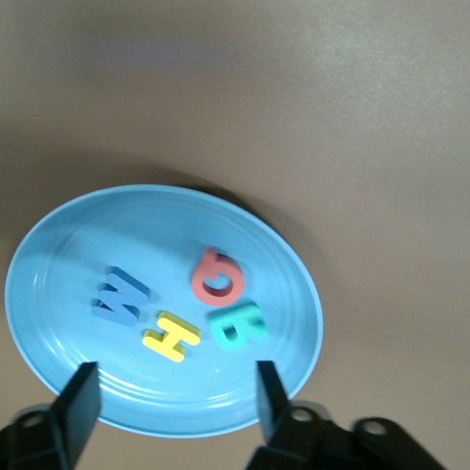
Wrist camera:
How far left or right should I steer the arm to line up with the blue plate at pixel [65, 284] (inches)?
left 3.1
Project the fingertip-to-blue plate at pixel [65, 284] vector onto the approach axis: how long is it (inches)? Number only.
3.4
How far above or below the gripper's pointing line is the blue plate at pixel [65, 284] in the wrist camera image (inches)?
up 0.7
